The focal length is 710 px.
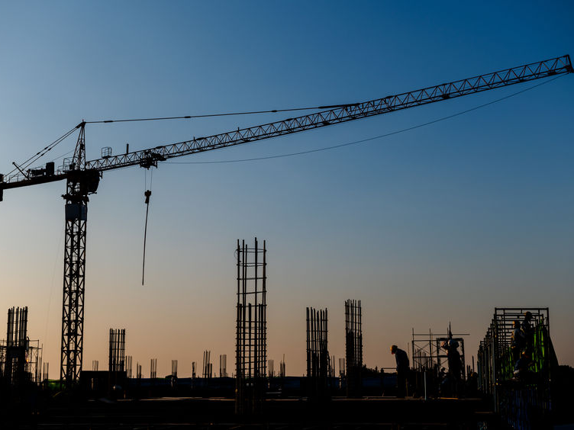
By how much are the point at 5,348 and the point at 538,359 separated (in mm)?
34228

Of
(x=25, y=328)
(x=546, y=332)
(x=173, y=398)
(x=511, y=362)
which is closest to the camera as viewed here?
(x=546, y=332)

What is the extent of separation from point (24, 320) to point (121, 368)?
7.19 meters

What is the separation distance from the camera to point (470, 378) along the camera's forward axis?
37261mm

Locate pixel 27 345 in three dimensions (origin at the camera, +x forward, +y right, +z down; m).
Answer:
(45.59, -16.72, 8.44)

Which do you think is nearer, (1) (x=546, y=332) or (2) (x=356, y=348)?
(1) (x=546, y=332)

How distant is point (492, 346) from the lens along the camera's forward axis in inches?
881

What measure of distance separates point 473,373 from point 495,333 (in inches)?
827

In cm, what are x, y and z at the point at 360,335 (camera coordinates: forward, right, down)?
(3944, 409, 668)

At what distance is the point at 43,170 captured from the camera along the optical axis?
58.6 m

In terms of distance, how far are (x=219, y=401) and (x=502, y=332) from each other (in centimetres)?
1086

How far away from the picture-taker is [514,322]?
21.9 metres

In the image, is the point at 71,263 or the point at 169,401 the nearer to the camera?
the point at 169,401

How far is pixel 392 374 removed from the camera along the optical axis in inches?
1899

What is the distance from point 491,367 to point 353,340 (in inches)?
597

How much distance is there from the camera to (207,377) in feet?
188

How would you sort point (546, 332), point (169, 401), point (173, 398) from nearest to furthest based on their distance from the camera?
point (546, 332), point (169, 401), point (173, 398)

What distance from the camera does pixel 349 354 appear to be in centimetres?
3853

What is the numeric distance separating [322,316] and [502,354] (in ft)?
37.8

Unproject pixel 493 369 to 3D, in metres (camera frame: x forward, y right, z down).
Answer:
(20.40, 5.93, 4.44)

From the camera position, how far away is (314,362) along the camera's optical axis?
29806 millimetres

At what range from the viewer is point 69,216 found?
54749 mm

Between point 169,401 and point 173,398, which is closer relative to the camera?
point 169,401
